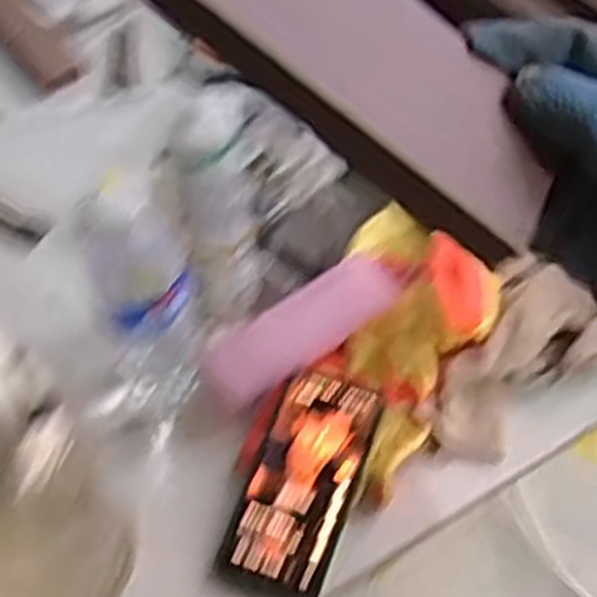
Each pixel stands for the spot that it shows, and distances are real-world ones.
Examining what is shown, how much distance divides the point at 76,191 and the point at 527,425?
44.1 cm

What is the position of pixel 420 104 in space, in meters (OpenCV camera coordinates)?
(0.039, -0.062, 0.309)

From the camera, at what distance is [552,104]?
1.056ft

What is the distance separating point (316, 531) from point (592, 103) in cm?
42.4

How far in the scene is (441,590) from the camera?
4.619 ft

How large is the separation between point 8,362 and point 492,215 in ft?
0.835

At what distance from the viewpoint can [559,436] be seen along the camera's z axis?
2.334 ft

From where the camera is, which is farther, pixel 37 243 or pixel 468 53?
pixel 37 243

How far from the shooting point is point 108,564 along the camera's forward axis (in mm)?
662

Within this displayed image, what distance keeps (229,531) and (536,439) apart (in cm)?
23.6

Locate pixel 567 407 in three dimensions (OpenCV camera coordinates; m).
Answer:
(0.199, 0.081, 0.715)

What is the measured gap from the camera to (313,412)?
0.696m

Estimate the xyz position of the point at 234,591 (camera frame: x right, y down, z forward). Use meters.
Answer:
(-0.045, 0.206, 0.666)

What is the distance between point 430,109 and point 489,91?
0.029 meters

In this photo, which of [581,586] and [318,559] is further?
[581,586]

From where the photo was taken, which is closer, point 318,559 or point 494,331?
point 318,559

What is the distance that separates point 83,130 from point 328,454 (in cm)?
40.6

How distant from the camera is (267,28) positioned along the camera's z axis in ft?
0.933

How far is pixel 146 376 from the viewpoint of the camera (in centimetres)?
73.0

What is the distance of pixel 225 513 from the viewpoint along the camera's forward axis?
687mm

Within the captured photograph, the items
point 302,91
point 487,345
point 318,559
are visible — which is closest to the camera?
point 302,91

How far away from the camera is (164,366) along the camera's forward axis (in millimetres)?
729

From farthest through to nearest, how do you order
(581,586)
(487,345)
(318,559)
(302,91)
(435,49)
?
(581,586), (487,345), (318,559), (435,49), (302,91)
